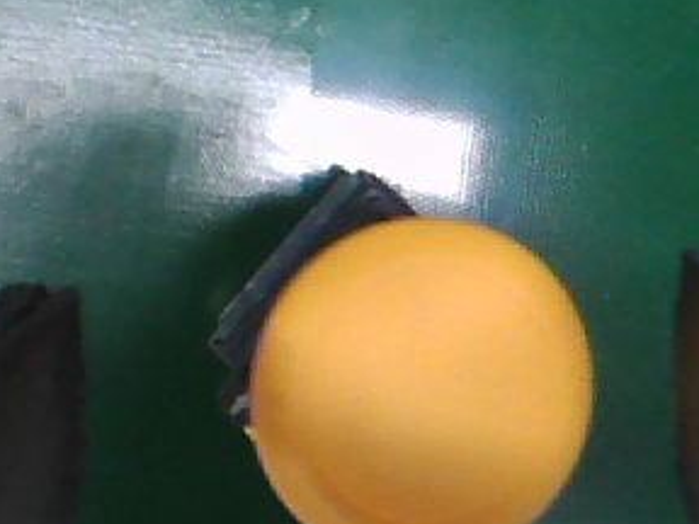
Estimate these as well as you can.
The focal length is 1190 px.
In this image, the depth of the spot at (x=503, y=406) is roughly 15 centimetres.
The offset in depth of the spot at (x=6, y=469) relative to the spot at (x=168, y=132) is -10 centimetres.
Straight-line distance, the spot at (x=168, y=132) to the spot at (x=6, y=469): 11 centimetres.
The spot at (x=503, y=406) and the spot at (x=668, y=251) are 8 centimetres apart.
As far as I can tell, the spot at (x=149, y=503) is 21 centimetres from the camera.
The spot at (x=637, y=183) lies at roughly 21 centimetres from the camera.
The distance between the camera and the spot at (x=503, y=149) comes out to 21 centimetres.
